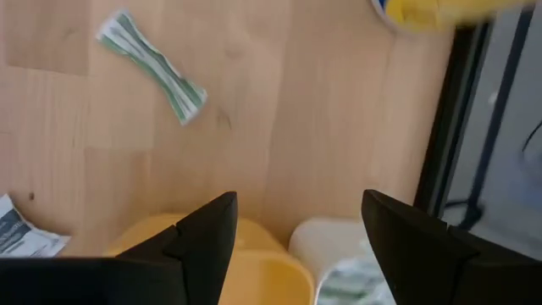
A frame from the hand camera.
Input: Between saying the green-striped packet at pixel <119, 35> is on the photo's right and saying it is on the photo's left, which is accurate, the first or the second?
Output: The second
Input: Suppose a sheet of paper hides the photo's left half. Would most of the green-striped packet at pixel <119, 35> be hidden?
Output: Yes
